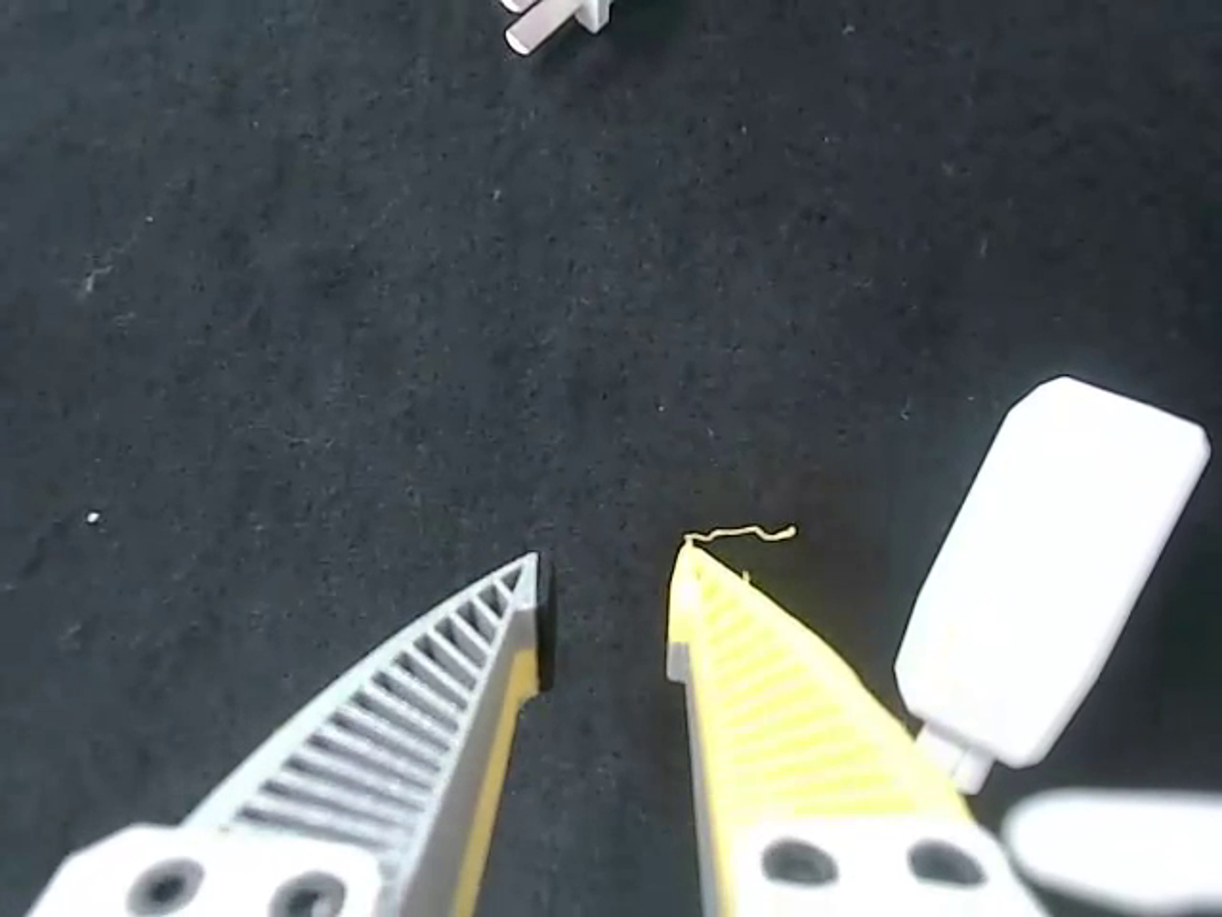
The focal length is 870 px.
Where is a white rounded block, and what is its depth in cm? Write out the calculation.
Position in the image: (1047, 564)
Endpoints: (957, 738), (1127, 397)
Size in the image = √((1127 - 957)² + (738 - 397)²) = 381 px
Physical size ≈ 5.0 cm
Distance from the camera = focal length · physical size / size in the image = 870 · 5.0 / 381 = 11.4 cm
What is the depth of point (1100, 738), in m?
0.130
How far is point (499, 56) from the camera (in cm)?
17.4
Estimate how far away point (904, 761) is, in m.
0.088
